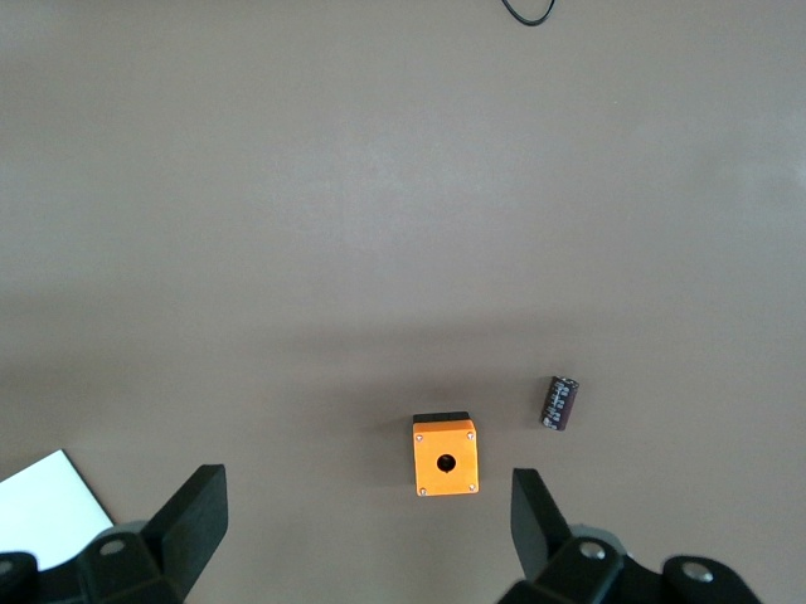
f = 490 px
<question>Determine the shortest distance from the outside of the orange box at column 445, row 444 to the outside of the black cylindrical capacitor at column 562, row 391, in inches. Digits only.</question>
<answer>4</answer>
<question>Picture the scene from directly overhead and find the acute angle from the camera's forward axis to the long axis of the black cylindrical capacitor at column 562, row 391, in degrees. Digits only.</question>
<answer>11</answer>
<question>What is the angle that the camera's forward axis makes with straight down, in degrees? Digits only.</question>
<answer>7</answer>
